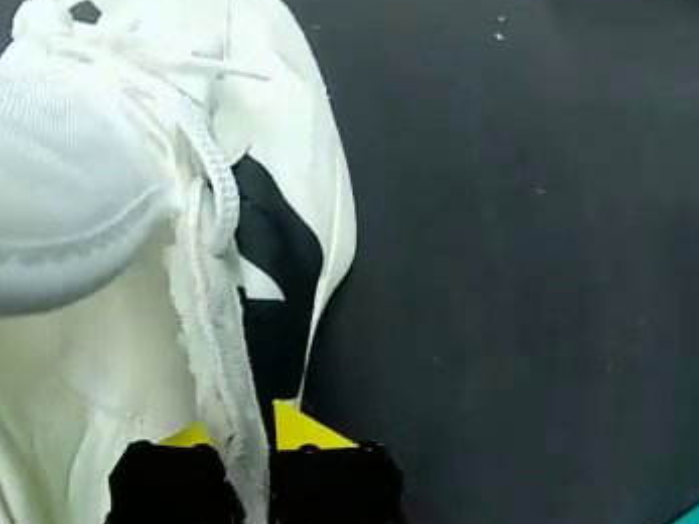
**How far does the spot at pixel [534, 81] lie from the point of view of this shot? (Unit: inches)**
7.8 inches

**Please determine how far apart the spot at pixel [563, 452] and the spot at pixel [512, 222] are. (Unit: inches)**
4.4 inches

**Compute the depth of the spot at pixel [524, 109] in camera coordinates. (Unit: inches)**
7.6 inches

